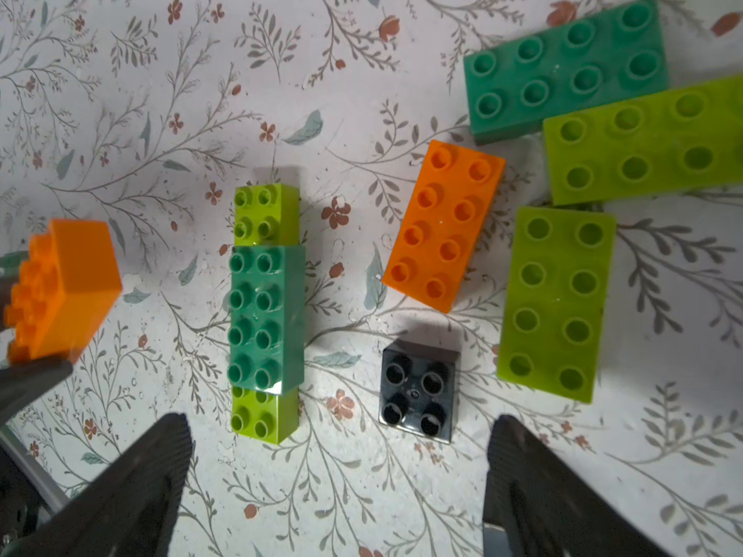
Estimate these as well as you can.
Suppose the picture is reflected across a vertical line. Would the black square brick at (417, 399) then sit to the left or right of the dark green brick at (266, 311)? left
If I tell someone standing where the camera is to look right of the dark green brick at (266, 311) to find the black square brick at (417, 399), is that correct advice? yes
